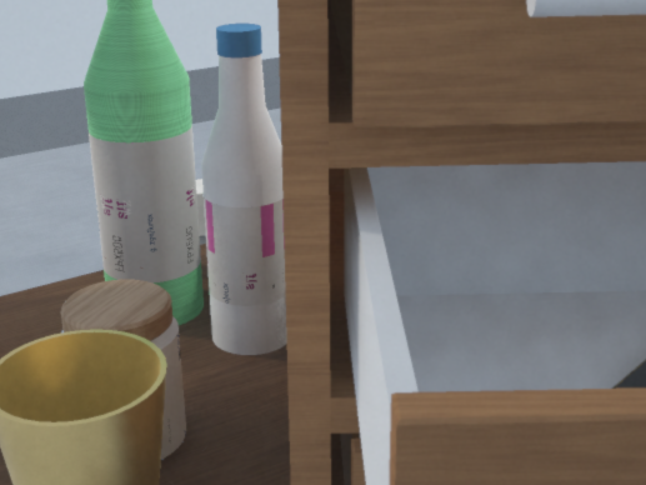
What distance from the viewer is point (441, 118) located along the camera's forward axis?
0.33 meters

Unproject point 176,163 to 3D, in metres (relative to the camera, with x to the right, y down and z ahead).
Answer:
(-0.106, -0.058, 0.673)

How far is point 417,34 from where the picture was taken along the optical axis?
0.31 meters

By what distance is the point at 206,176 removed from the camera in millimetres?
638

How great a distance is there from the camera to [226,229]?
2.104 ft

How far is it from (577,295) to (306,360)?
157 mm

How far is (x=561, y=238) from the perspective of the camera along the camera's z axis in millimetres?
453

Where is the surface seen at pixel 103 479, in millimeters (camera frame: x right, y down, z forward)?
(-104, 112, 441)

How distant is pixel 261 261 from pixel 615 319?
0.28m

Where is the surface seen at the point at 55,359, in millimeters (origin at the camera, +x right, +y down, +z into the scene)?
(-143, 62, 495)

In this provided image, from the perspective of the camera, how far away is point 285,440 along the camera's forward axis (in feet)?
1.91

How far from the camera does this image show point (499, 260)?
456 mm

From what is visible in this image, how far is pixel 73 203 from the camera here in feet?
3.17

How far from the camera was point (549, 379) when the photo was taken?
0.39 meters
